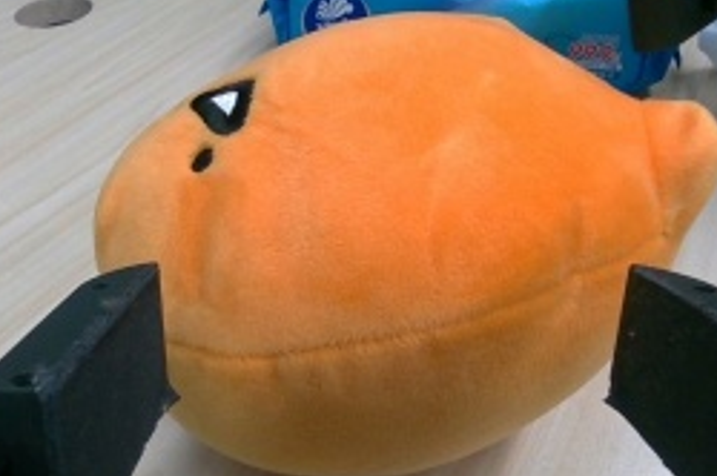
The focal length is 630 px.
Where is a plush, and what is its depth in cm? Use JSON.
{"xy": [402, 227], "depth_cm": 11.4}
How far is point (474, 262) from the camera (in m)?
0.115
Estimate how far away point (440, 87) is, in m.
0.129
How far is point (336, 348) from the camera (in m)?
0.116
